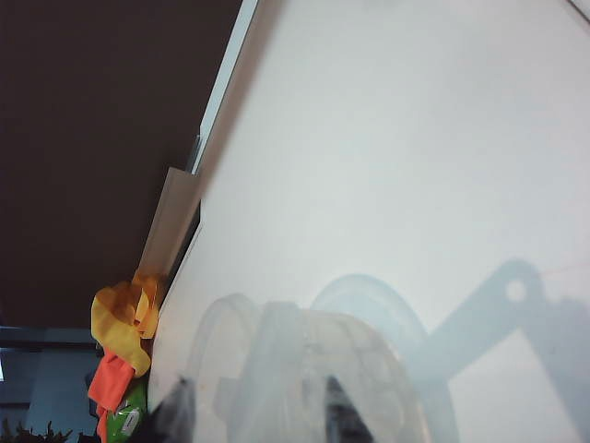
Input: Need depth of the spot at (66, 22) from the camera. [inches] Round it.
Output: Its depth is about 20 inches.
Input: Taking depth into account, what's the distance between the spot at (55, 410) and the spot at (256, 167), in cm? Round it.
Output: Straight line: 319 centimetres.
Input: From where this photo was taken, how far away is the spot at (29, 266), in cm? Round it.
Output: 90 centimetres, roughly.
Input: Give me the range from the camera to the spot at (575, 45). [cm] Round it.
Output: 14 centimetres.
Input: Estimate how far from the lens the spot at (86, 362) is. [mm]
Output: Its depth is about 3069 millimetres.
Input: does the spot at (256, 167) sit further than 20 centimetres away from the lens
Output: Yes.
